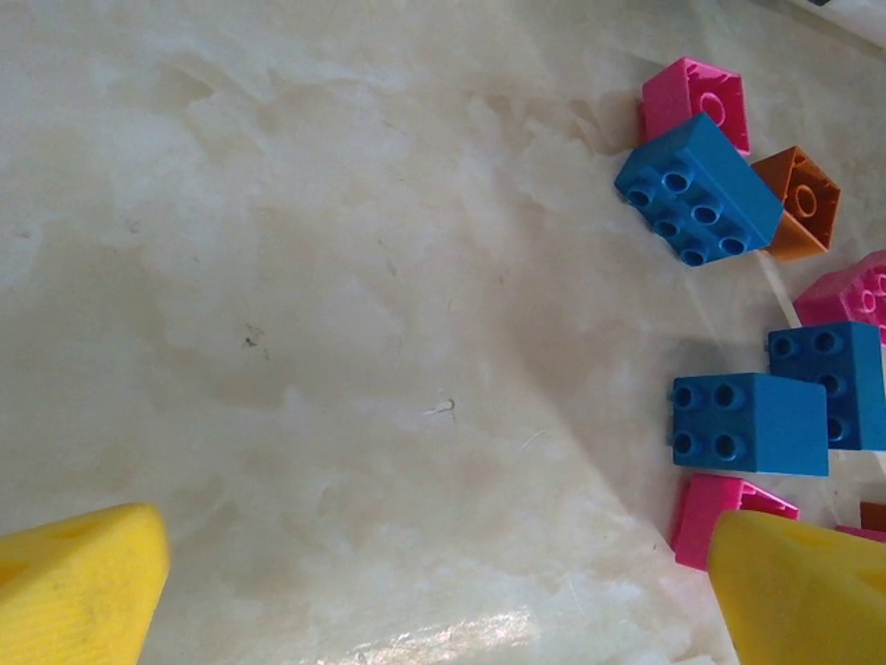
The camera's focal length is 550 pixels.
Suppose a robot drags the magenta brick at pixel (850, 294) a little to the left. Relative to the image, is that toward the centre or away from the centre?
toward the centre
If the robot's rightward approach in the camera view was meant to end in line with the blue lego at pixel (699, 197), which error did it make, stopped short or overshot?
stopped short
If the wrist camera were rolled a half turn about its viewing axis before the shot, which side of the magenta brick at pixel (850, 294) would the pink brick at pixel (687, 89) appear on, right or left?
right
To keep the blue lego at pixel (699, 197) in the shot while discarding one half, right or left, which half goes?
left
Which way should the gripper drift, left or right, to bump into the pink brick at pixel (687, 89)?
right
